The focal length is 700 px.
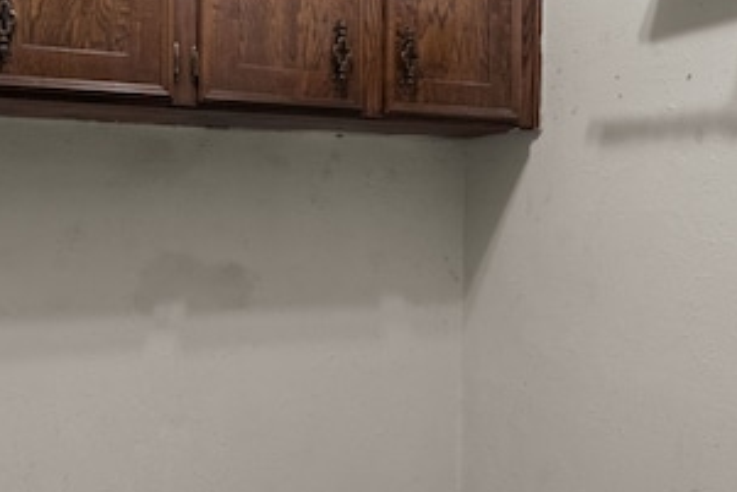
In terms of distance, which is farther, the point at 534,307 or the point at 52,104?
the point at 534,307

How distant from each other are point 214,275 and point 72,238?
339 mm

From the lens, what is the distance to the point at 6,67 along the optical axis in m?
1.12

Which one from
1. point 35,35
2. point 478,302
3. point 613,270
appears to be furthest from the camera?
point 478,302

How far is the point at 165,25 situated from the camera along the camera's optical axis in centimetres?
123

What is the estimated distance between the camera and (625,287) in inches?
56.0

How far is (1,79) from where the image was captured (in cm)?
112

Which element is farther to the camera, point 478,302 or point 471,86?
point 478,302

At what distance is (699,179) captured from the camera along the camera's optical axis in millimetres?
1263

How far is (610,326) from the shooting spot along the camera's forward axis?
4.79ft

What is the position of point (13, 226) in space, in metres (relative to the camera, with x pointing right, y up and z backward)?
(-0.78, 0.04, -1.49)

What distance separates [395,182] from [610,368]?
2.38 feet

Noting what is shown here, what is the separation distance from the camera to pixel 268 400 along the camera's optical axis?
1767 millimetres

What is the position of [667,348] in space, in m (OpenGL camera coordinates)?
(0.55, -0.19, -1.34)

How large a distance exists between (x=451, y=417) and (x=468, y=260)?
0.44 metres

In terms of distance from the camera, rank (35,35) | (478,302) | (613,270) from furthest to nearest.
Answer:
1. (478,302)
2. (613,270)
3. (35,35)

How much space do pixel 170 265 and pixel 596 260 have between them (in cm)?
96

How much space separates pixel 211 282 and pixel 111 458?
0.46 meters

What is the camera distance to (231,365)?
67.8 inches

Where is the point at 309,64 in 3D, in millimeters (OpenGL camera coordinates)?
(-118, 360, -1357)

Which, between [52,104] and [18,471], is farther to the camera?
[18,471]

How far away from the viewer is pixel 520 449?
1745mm

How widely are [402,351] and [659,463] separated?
2.37ft
